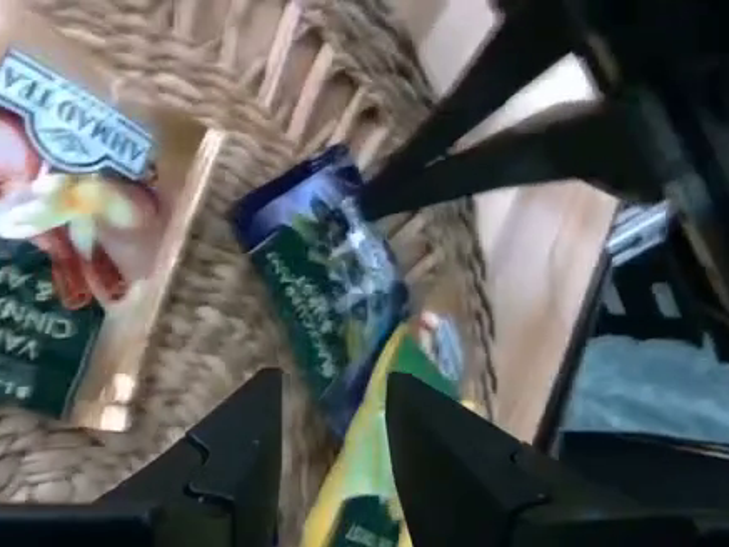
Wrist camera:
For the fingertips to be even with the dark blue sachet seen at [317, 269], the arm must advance 0.05 meters.
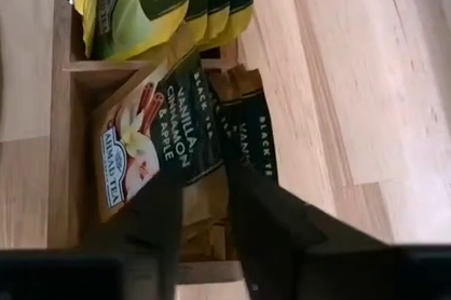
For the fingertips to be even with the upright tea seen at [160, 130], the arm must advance 0.02 meters.
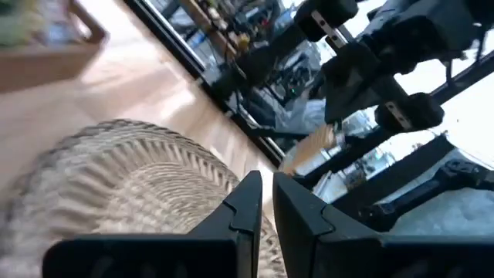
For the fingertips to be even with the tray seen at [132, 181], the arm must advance 0.12 meters.
